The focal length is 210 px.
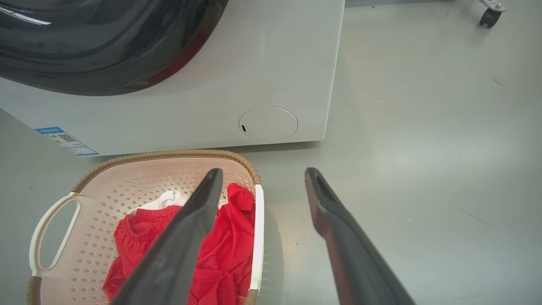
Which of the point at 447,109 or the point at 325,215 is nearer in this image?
the point at 325,215

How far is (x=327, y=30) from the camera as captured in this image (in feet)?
0.764

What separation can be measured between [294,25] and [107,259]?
1.434ft

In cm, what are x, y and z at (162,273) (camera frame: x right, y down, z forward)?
(-3.1, 3.0, 5.8)

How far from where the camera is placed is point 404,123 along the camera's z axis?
0.458 metres

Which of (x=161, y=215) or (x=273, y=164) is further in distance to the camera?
(x=273, y=164)

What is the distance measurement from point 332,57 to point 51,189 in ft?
2.424

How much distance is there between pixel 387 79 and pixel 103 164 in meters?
0.640

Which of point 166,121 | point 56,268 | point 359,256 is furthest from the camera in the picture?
point 166,121

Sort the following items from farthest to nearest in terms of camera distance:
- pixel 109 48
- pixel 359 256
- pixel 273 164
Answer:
pixel 273 164 → pixel 109 48 → pixel 359 256

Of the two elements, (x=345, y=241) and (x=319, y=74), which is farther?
(x=319, y=74)

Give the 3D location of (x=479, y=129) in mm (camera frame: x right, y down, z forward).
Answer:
(438, -83, 425)

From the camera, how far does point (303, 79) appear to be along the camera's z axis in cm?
28.8

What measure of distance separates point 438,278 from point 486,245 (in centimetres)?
10.1

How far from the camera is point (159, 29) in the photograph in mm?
209

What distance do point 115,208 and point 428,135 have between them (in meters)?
0.620

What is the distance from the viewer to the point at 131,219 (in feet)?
1.189

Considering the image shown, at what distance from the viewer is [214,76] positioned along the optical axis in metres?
0.291

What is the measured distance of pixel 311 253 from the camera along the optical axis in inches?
13.78

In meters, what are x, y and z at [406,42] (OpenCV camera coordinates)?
(0.394, -0.368, 0.599)

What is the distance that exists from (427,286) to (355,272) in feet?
1.161

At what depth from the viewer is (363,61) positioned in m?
0.579

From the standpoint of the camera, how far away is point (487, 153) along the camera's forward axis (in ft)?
1.300
